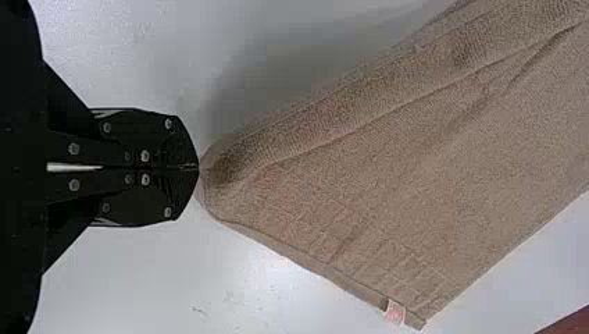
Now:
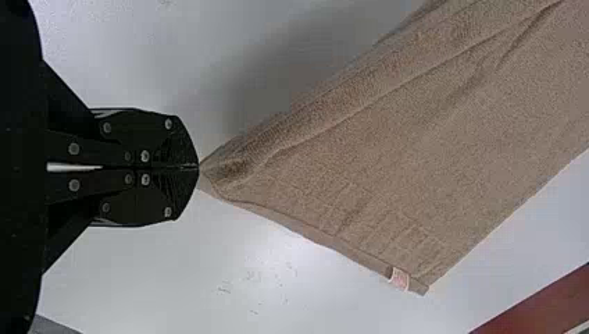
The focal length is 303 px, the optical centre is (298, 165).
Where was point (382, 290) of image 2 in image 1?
[376, 322]
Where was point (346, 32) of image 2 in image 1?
[349, 43]
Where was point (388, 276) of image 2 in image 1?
[383, 308]
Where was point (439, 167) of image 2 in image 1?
[442, 194]
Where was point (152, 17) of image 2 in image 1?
[141, 13]
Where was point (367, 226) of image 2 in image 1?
[361, 252]
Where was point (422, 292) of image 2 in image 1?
[419, 327]
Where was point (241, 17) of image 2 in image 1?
[236, 20]
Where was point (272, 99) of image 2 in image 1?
[266, 109]
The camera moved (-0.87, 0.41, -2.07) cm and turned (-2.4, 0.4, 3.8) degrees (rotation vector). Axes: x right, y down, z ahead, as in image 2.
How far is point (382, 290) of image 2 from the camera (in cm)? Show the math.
Match in image 1: (376, 322)
Lens distortion: small
With the camera's turn undone = (376, 322) rotated by (2.4, -0.4, -3.8) degrees = (382, 301)
Disparity in y = 301 - 290 = 11 px
Pixels from centre = 301 - 165 = 136 px
Depth = (focal length * move down - pixels from centre * move ahead) / disparity = (303 * 0.41 - 136 * (-2.07)) / 11 = (124.23 - (-281.52)) / 11 = 405.75 / 11 = 36.9 cm
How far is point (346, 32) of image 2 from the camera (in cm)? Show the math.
Match in image 1: (349, 43)
Lens distortion: small
With the camera's turn undone = (349, 43) rotated by (2.4, -0.4, -3.8) degrees = (339, 25)
Disparity in x = 339 - 346 = -7 px, too small to triangulate
Depth by eye: about 24.9 cm
